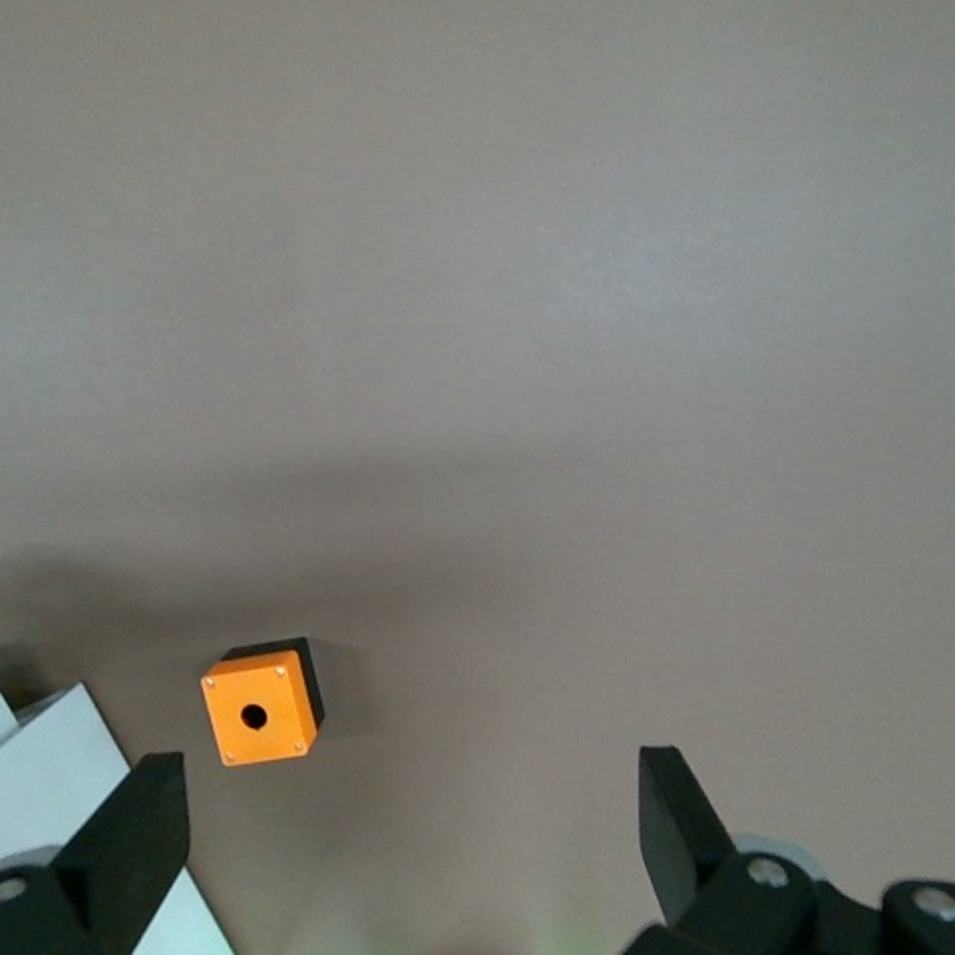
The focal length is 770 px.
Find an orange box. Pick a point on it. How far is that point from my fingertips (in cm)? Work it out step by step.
Where the fingertips would meet: pixel (413, 761), depth ≈ 16.4 cm
Orange box: pixel (263, 697), depth ≈ 60.9 cm
Forward = object depth - fingertip depth = 60.9 - 16.4 = 44.5 cm
Right of the fingertips ≈ -14.8 cm
Down from the fingertips ≈ 11.2 cm
Distance = sqrt(forward^2 + right^2 + down^2) = sqrt(44.5^2 + (-14.8)^2 + 11.2^2) = 48.2 cm
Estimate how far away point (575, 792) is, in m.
0.679
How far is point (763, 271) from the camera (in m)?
0.591
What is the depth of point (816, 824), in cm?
67.0
